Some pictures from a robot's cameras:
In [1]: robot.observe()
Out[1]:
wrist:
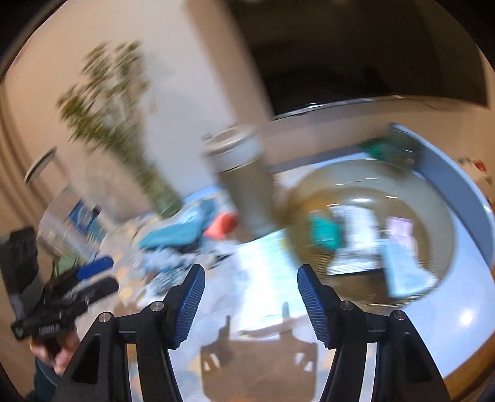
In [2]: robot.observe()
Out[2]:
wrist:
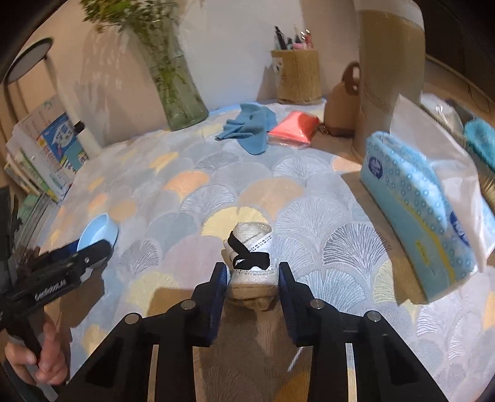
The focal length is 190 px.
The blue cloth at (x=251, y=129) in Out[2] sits 24 cm from the camera.
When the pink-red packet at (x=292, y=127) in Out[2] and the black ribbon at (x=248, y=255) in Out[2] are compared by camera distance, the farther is the pink-red packet.
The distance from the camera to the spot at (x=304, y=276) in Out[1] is 10 cm.
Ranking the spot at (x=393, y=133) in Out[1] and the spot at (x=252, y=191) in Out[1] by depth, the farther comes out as the spot at (x=393, y=133) in Out[1].
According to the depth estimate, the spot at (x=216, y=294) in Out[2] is 9 cm from the camera.
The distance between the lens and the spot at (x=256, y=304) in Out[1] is 26 cm.
